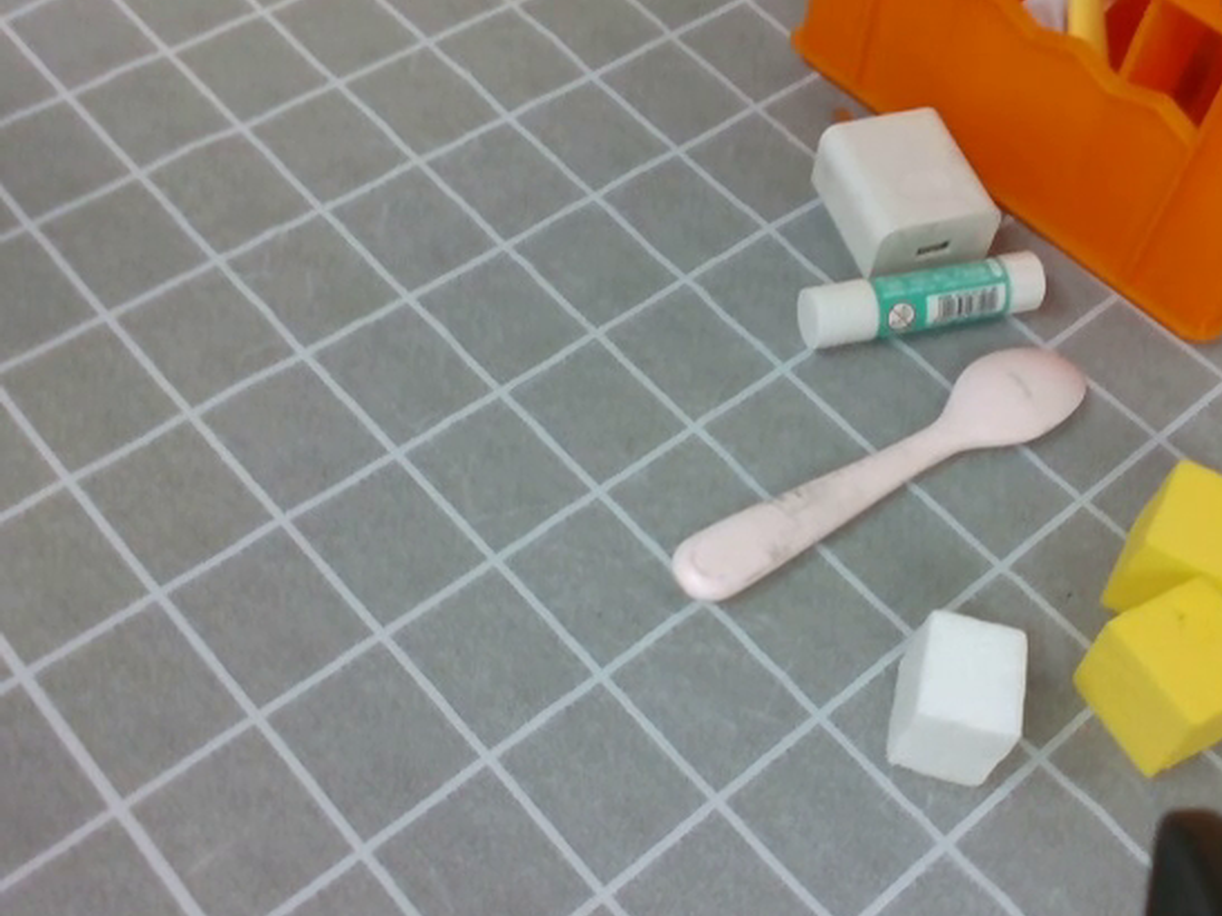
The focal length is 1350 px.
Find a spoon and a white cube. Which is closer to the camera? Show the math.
Spoon: at (1015, 396), depth ≈ 44.1 cm
White cube: at (955, 724), depth ≈ 35.0 cm
Comparison: 35.0 < 44.1
Closer to the camera: white cube
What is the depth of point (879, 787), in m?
0.38
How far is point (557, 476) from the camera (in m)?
0.42
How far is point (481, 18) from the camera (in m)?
0.52
